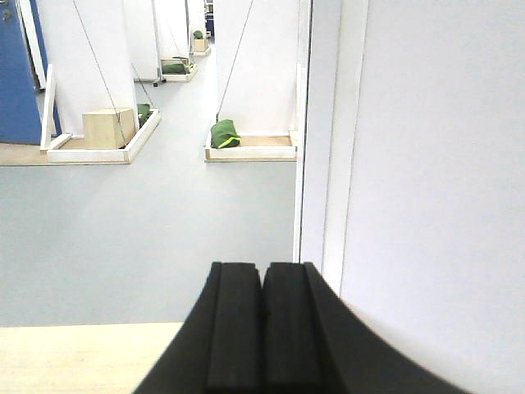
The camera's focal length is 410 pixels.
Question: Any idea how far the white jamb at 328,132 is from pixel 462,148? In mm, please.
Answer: 166 mm

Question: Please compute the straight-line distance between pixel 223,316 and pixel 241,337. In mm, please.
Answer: 8 mm

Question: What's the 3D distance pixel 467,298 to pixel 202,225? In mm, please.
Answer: 1569 mm

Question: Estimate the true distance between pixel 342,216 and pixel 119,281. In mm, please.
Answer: 1316 mm

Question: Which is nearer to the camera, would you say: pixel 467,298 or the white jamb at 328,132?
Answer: the white jamb at 328,132

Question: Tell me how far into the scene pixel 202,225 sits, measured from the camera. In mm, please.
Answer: 2050 mm

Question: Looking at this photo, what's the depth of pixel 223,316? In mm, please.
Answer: 87 mm

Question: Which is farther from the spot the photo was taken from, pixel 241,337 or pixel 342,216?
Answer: pixel 342,216

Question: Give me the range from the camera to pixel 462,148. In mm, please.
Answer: 507 mm

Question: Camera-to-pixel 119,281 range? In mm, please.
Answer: 1624 mm

